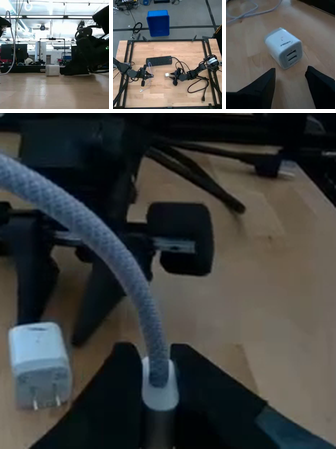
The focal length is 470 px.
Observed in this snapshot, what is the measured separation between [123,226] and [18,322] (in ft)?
0.323

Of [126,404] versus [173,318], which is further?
[173,318]

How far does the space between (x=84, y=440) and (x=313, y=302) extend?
353 millimetres

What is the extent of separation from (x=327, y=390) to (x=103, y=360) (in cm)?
14.6

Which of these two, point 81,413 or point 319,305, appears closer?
point 81,413

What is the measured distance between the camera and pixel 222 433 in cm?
6.6

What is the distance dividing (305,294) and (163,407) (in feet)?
1.082

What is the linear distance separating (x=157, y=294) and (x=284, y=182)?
291 millimetres

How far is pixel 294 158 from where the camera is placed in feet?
2.178

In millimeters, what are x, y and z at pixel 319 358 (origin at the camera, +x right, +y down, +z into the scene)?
(103, 54, 337)

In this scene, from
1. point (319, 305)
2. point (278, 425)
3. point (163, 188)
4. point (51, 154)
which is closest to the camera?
point (278, 425)

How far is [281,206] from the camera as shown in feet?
1.750

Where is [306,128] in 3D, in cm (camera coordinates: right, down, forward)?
(19.2, -21.5, 68.6)

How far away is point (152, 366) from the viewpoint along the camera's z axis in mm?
86

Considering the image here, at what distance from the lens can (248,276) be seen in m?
0.408

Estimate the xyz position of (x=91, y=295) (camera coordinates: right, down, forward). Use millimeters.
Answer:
(-51, 10, 307)

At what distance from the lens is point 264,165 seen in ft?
1.934

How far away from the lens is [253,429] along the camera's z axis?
0.068 metres

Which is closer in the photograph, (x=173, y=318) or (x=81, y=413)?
(x=81, y=413)

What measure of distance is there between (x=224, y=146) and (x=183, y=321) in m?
0.383

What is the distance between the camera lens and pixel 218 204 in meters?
0.516

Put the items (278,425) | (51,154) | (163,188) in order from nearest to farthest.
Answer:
(278,425) < (51,154) < (163,188)

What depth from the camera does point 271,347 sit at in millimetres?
340
